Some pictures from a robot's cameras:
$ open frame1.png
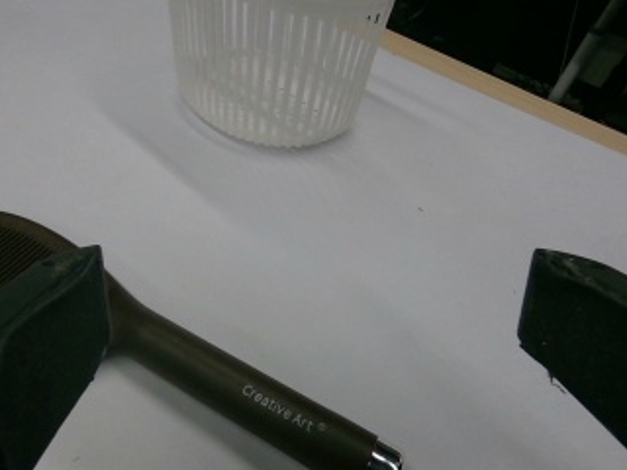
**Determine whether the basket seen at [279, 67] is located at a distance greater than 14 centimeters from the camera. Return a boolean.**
true

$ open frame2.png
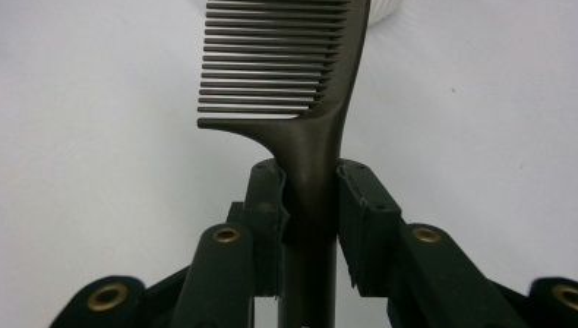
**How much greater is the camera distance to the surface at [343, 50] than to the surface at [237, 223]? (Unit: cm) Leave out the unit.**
2.4

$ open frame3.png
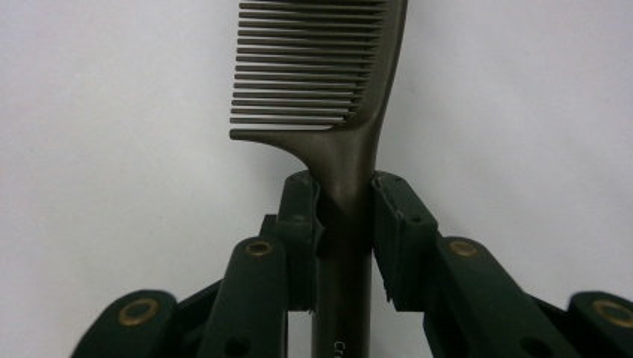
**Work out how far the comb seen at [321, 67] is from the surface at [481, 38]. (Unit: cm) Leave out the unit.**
8.7

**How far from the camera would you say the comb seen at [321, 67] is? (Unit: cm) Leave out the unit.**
9.9

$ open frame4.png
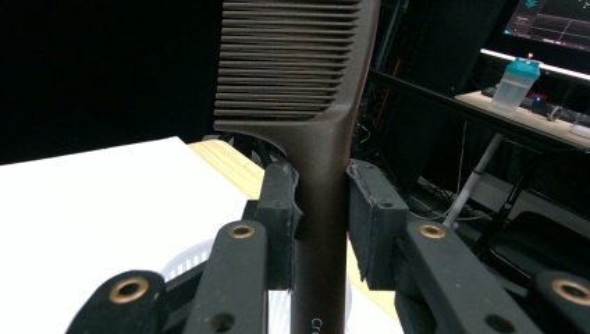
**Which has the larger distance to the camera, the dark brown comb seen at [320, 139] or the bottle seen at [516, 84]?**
bottle

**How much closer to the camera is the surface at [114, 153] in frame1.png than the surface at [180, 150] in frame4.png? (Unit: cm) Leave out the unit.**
27.8

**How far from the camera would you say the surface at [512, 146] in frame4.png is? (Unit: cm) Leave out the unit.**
129.3

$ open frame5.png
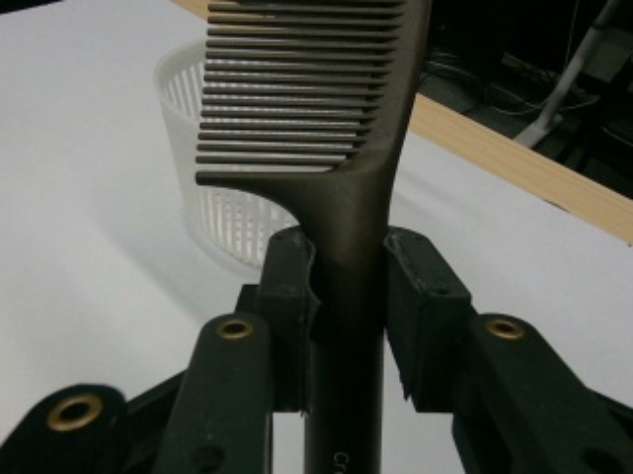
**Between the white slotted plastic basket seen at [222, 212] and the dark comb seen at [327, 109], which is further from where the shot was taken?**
white slotted plastic basket

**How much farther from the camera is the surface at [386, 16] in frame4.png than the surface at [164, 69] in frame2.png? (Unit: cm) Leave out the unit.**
152.0

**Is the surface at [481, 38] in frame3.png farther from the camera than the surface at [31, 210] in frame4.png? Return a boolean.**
false

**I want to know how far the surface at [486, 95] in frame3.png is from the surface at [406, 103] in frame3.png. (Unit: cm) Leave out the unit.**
3.4

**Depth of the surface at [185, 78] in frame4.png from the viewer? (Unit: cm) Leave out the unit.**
76.2

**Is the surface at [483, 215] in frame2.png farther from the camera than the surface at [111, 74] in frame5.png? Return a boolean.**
false

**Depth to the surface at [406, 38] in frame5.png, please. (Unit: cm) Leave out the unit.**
9.7

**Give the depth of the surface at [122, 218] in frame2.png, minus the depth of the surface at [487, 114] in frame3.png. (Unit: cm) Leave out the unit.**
3.7

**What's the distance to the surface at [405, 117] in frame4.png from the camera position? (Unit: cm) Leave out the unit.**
167.6

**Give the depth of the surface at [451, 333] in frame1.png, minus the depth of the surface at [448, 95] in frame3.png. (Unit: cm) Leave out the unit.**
5.0

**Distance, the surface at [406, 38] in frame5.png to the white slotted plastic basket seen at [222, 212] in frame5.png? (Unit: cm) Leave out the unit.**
16.3

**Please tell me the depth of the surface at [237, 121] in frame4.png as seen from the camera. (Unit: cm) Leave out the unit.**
9.8

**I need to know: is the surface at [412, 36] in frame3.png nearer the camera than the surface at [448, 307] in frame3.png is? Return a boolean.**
false

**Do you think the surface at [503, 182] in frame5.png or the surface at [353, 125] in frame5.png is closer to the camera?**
surface at [353, 125] in frame5.png

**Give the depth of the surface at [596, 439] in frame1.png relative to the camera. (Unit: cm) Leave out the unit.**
16.8

